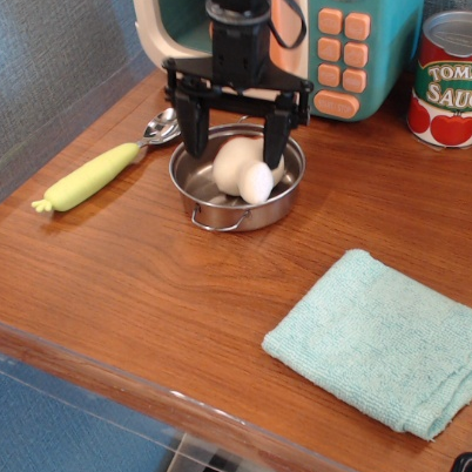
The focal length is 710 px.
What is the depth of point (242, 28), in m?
0.436
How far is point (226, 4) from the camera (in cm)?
43.6
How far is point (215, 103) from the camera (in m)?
0.491
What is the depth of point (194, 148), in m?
0.509
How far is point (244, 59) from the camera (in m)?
0.457
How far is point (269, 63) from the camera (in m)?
0.490
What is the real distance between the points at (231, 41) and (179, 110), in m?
0.065
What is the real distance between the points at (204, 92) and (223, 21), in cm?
6.7
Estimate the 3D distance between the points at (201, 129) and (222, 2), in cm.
10.1
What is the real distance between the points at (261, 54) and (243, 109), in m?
0.039
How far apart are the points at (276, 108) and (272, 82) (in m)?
0.017
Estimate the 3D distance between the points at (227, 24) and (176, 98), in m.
0.071
